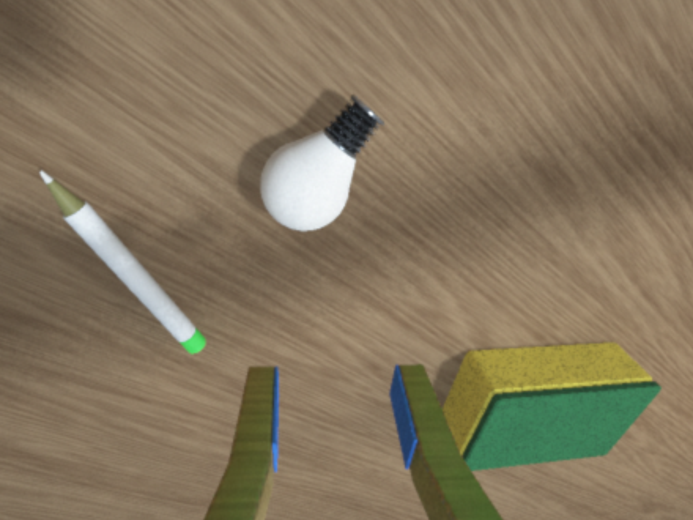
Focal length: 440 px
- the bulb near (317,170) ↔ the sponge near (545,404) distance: 203 mm
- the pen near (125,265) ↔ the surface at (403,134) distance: 134 mm
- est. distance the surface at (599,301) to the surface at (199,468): 287 mm
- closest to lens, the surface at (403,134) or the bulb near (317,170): the bulb near (317,170)
